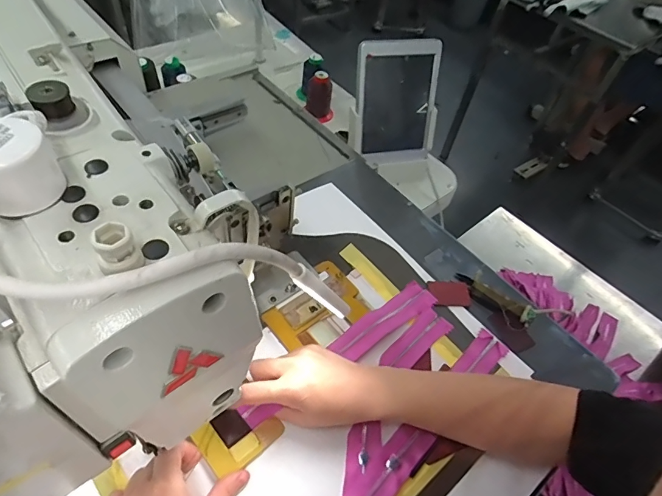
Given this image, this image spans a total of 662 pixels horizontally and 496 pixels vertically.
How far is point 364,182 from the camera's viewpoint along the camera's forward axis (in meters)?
0.646

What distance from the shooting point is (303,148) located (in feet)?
2.315

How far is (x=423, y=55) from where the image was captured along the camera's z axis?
73.1 centimetres

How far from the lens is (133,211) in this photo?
23.1 cm

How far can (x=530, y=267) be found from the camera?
95.0 cm

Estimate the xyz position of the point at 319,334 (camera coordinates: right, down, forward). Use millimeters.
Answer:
(-13, 96, 483)

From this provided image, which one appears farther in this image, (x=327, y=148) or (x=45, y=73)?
(x=327, y=148)

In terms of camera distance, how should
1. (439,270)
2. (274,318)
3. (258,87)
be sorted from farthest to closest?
(258,87), (439,270), (274,318)

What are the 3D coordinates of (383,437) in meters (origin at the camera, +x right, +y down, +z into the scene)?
(0.051, 0.185, 0.421)

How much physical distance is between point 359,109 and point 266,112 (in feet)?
0.534

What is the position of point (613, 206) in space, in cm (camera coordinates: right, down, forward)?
(126.6, -18.7, 193.6)

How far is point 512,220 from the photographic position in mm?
1006

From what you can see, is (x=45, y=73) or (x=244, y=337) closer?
(x=244, y=337)

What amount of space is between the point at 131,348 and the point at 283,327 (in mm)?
279

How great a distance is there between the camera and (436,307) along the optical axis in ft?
1.711

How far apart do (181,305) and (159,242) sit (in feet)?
0.114

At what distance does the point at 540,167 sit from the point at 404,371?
1.842 m

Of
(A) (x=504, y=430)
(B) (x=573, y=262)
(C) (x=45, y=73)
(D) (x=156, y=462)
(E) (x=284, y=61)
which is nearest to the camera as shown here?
(C) (x=45, y=73)

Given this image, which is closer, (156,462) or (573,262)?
(156,462)

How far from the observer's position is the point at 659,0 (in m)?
1.661

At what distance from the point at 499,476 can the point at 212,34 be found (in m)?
0.987

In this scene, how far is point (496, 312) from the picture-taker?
0.528m

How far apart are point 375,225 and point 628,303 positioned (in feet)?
2.127
